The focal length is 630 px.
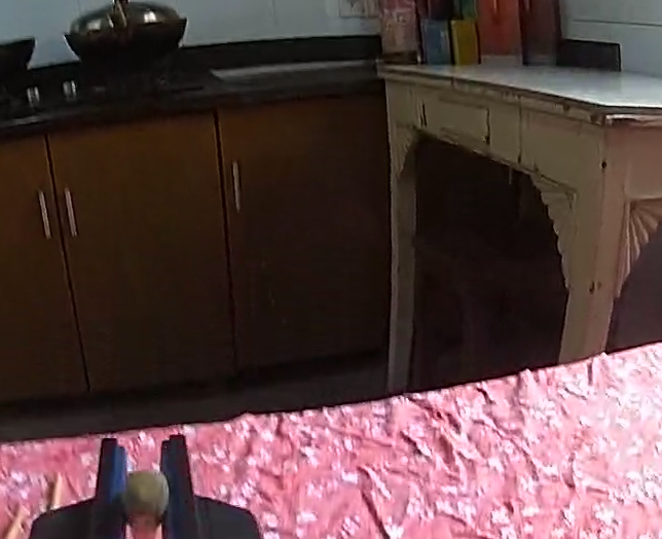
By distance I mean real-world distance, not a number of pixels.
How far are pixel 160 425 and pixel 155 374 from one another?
0.450ft

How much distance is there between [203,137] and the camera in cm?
133.4

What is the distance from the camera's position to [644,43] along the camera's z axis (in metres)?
1.498

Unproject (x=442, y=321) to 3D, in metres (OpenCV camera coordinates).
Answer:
(0.248, 0.109, 1.376)

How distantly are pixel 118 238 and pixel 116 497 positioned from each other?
1.331 meters

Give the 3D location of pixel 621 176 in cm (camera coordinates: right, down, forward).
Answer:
(37.7, -11.7, 74.0)

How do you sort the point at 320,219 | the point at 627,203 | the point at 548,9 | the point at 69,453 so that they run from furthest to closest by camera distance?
1. the point at 548,9
2. the point at 320,219
3. the point at 627,203
4. the point at 69,453

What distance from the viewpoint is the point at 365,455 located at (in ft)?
1.335

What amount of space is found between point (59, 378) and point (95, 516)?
4.873 feet

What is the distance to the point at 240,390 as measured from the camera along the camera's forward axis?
1.576 meters

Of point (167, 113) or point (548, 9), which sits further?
point (548, 9)

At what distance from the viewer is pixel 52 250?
1.306 m

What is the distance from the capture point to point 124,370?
146.7 cm

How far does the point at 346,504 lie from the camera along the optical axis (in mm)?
359

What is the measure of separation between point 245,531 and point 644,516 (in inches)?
13.78

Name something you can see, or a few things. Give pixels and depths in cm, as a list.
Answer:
- cream side table [609,147]: 71.8 cm

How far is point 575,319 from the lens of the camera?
829mm

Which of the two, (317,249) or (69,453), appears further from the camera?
(317,249)
